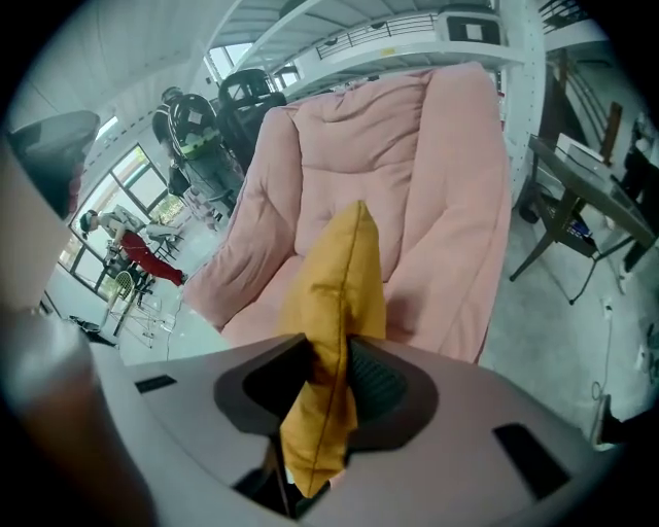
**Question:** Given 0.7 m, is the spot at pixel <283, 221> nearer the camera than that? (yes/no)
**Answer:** Yes.

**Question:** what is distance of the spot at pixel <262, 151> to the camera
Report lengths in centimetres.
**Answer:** ~40.7 cm.

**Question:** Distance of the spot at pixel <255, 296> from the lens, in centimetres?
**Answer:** ~44.2 cm.

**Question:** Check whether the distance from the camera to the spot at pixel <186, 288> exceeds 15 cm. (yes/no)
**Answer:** Yes.

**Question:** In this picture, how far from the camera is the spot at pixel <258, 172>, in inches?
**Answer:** ~16.6 in.

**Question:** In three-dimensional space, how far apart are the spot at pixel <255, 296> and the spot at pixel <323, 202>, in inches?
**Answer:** ~14.0 in.

